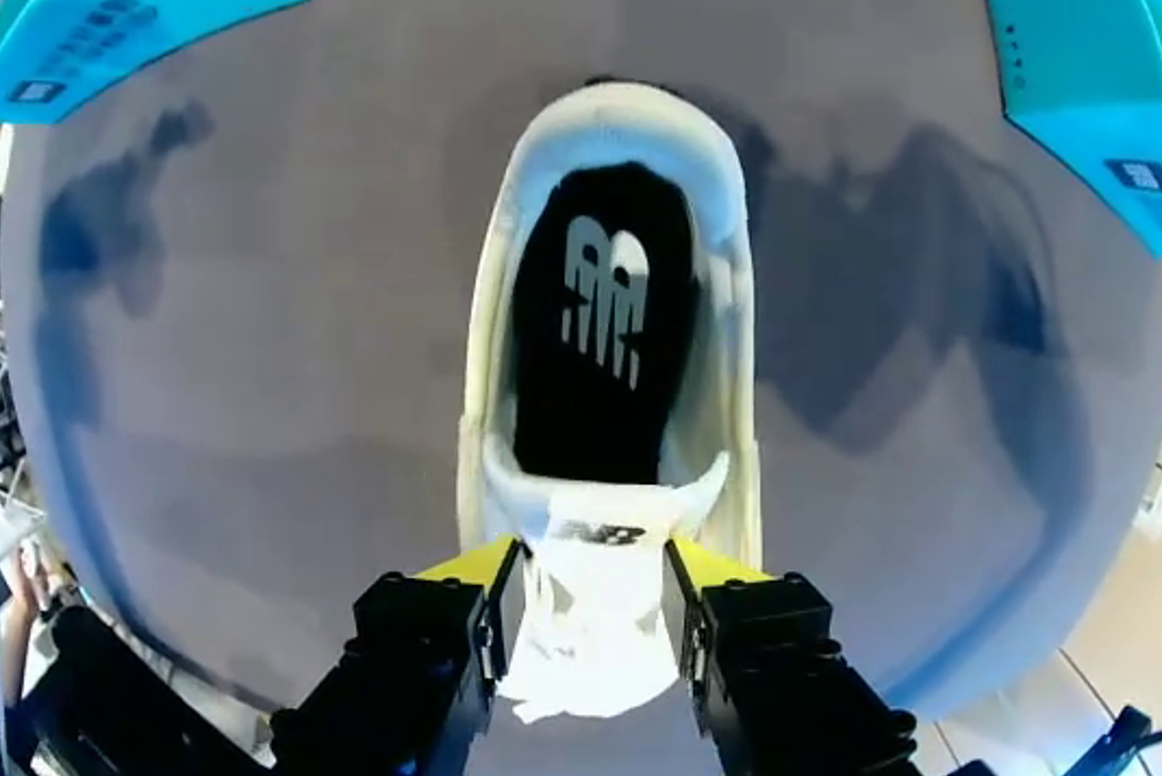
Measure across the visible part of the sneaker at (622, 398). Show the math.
Physical span ≈ 7.5 cm
Endpoints: (466, 403), (751, 395)
Span in the image = √((751 − 466)² + (403 − 395)²) = 285 px
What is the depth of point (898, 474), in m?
0.226
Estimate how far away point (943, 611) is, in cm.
27.1
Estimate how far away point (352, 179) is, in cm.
17.6
